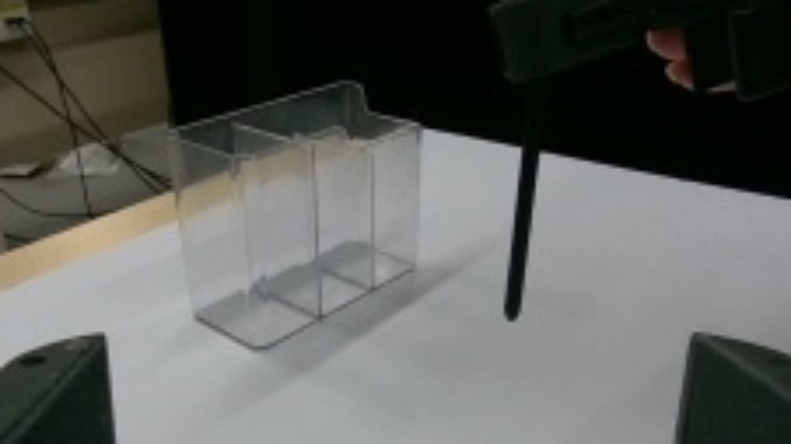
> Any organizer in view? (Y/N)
Y.
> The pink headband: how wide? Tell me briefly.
I'd need a view that shows the pink headband, and this one doesn't.
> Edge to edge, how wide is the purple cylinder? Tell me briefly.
I don't see a purple cylinder.
